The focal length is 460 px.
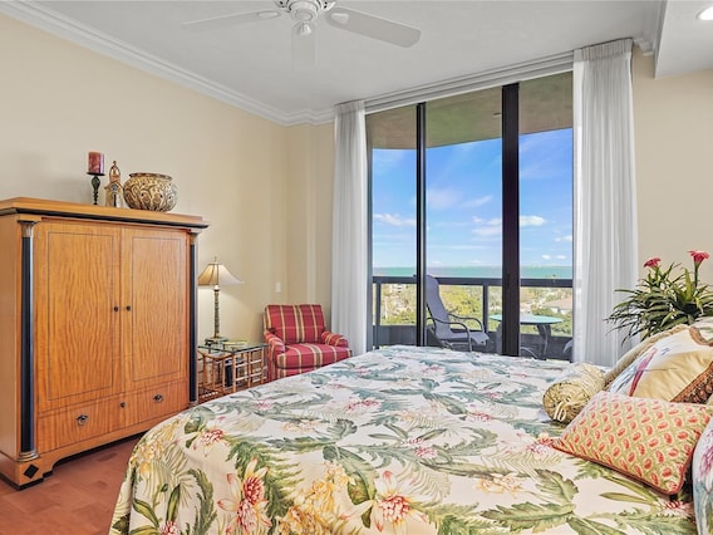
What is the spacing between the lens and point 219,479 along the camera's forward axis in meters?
1.40

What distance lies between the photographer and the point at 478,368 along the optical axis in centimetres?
243

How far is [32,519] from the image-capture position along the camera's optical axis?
85.7 inches

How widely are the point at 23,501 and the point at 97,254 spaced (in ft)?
4.60

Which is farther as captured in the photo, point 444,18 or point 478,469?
point 444,18

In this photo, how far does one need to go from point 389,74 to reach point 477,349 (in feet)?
9.02

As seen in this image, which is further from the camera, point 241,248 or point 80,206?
point 241,248

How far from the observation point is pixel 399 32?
2309 mm

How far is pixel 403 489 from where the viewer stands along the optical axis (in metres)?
1.16

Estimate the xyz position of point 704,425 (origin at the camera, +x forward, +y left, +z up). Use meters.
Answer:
(1.16, -0.88, -0.40)

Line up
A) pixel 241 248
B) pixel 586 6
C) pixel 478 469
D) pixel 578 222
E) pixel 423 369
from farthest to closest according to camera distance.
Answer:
1. pixel 241 248
2. pixel 578 222
3. pixel 586 6
4. pixel 423 369
5. pixel 478 469

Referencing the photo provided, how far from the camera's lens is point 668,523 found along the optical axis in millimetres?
1023

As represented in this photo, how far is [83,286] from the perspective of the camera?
280 centimetres

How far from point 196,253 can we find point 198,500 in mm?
2388

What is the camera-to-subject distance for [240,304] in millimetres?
4573

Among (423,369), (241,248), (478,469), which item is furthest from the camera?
(241,248)

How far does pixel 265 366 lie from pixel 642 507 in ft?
11.7

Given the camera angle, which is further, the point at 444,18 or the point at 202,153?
the point at 202,153

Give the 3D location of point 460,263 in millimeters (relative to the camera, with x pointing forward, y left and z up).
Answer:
(4535, -1028, 43)

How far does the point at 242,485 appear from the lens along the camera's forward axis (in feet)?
4.40

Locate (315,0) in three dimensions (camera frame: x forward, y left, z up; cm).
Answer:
(217, 20, 127)

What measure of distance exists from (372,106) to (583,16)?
208 centimetres

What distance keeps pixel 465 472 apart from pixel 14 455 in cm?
257
